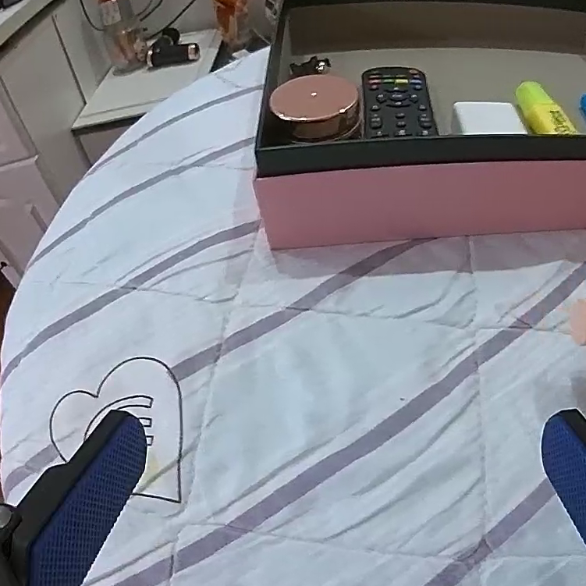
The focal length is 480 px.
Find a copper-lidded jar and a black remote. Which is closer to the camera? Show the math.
Copper-lidded jar: at (318, 108), depth ~ 21.8 cm
Black remote: at (396, 94), depth ~ 28.9 cm
Compare the depths: 21.8 < 28.9
Answer: copper-lidded jar
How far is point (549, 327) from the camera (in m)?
0.198
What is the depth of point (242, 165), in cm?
27.9
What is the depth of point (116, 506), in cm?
8.8
